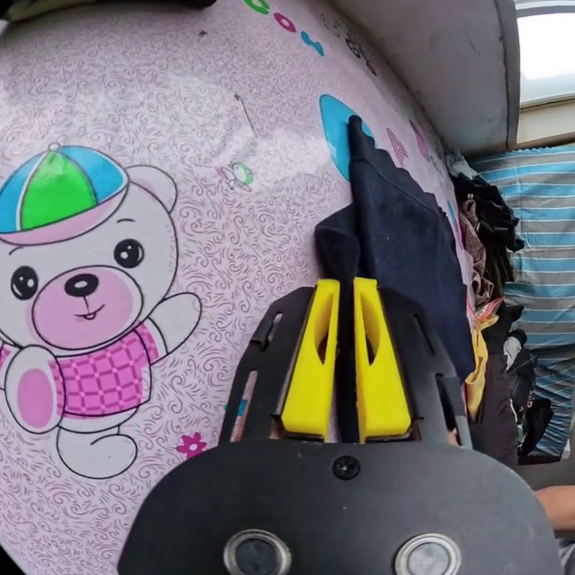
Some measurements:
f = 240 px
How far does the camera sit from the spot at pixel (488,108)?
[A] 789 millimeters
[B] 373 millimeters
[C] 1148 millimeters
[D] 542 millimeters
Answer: [A]
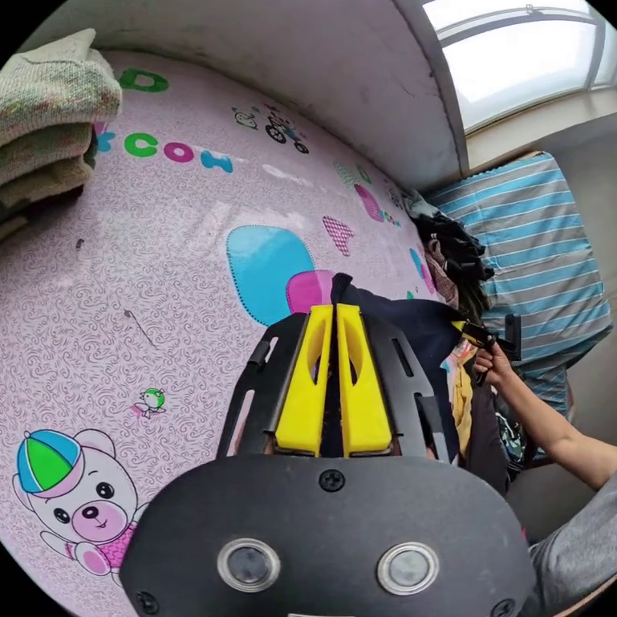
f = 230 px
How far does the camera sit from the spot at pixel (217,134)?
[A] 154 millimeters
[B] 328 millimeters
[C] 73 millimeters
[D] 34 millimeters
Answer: [B]
